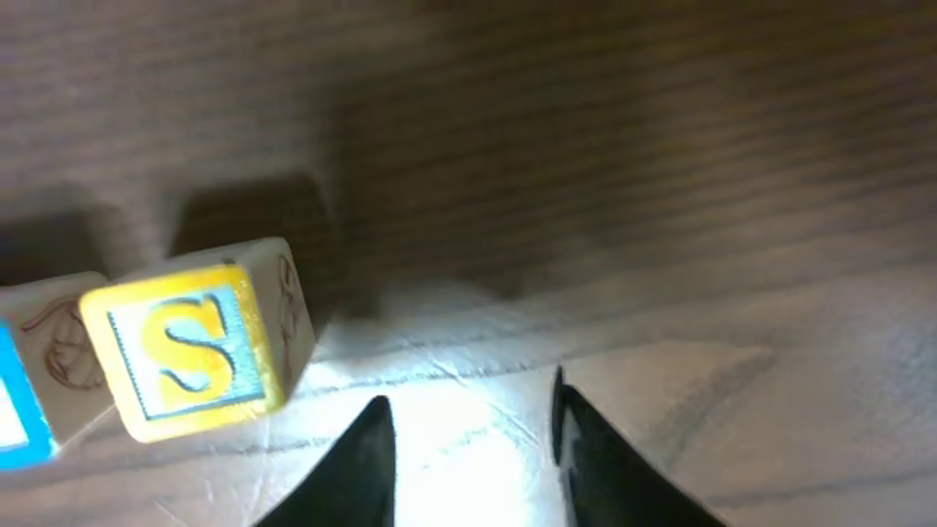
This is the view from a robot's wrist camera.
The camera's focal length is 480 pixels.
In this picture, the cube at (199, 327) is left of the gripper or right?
left

